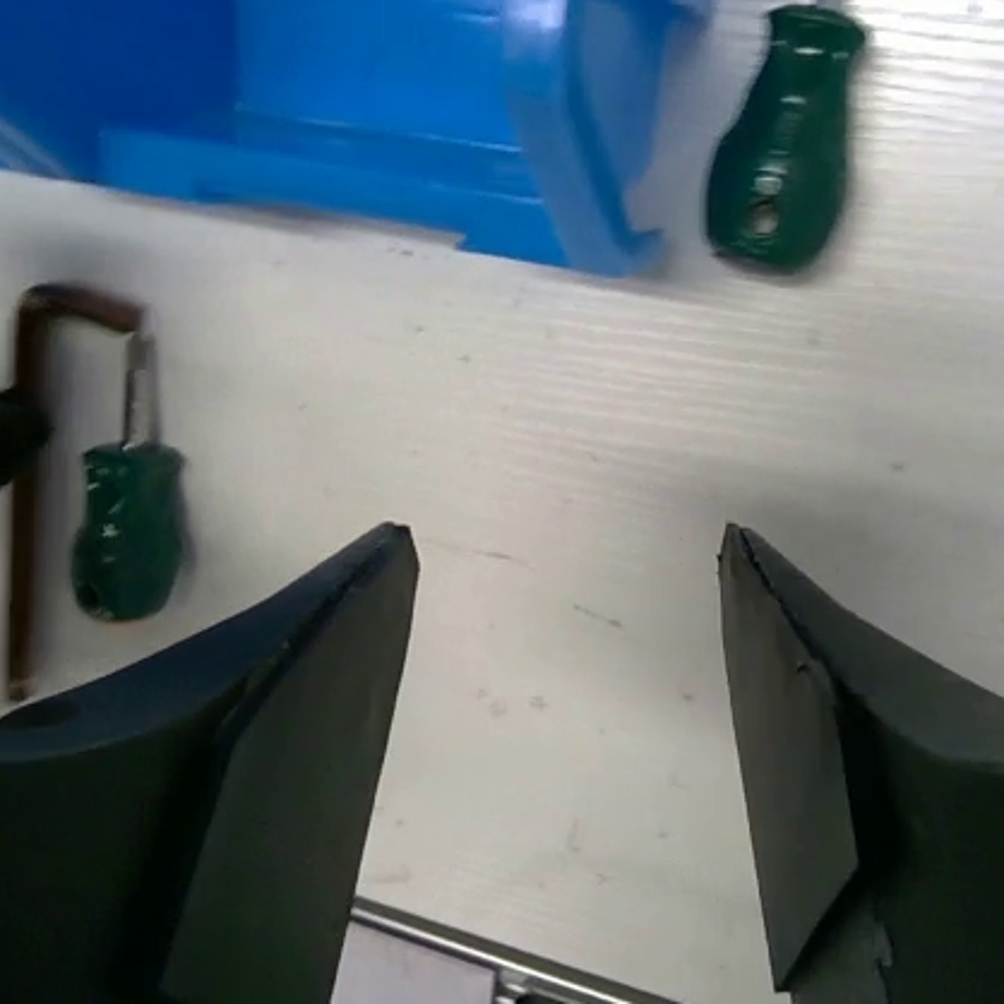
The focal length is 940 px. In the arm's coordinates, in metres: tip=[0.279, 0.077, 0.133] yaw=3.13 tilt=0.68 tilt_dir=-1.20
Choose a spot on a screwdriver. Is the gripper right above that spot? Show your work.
Screwdriver: pixel (779, 181)
Going straight down, the gripper lands at: (712, 389)
Error right in the image ≈ 0.020 m
Error up in the image ≈ 0.056 m
Image right, in the arm's axes = (cos(yaw), sin(yaw)) = (cos(3.13), sin(3.13)) = (-1.000, 0.012)
Image up, in the arm's axes = (-sin(yaw), cos(yaw)) = (-0.012, -1.000)
Move = error right · image right + error up · image up = 0.020 · (-1.000, 0.012) + 0.056 · (-0.012, -1.000) = (-0.021, -0.056) m
Target = tip + move = (0.279, 0.077) + (-0.021, -0.056) = (0.258, 0.021) m
Length of the move = √((-0.021)² + (-0.056)²) = 0.060 m
Lined up (within 0.02 m)? 0.060 ≥ 0.02, so no
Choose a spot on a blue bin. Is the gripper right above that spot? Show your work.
Blue bin: pixel (416, 37)
Going straight down, the gripper lands at: (712, 389)
Error right in the image ≈ -0.083 m
Error up in the image ≈ 0.094 m
Image right, in the arm's axes = (cos(yaw), sin(yaw)) = (cos(3.13), sin(3.13)) = (-1.000, 0.012)
Image up, in the arm's axes = (-sin(yaw), cos(yaw)) = (-0.012, -1.000)
Move = error right · image right + error up · image up = -0.083 · (-1.000, 0.012) + 0.094 · (-0.012, -1.000) = (0.082, -0.095) m
Target = tip + move = (0.279, 0.077) + (0.082, -0.095) = (0.361, -0.018) m
Length of the move = √(0.082² + (-0.095)²) = 0.125 m
Lined up (within 0.02 m)? 0.125 ≥ 0.02, so no
